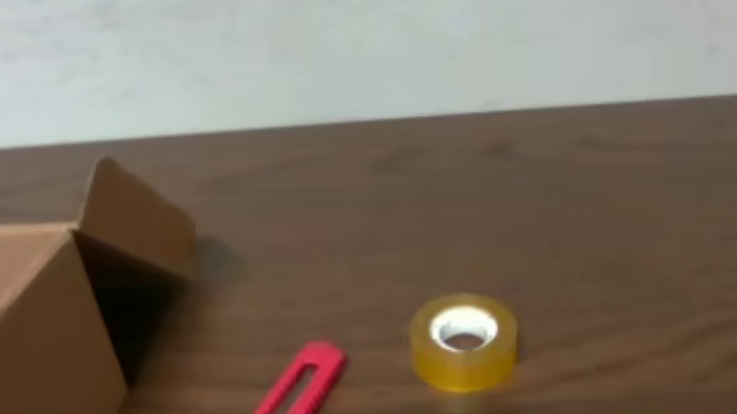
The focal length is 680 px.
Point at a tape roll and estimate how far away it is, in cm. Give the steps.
Pixel: (463, 327)
Endpoints: (411, 343), (515, 343)
Size in pixels = 515 - 411 = 104 px
Actual size ~ 5.1 cm
Depth = focal length * actual size / size in pixels = 680 * 5.1 / 104 = 33.3 cm
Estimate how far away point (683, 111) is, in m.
0.589
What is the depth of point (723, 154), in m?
0.517
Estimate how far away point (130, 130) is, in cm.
62.0
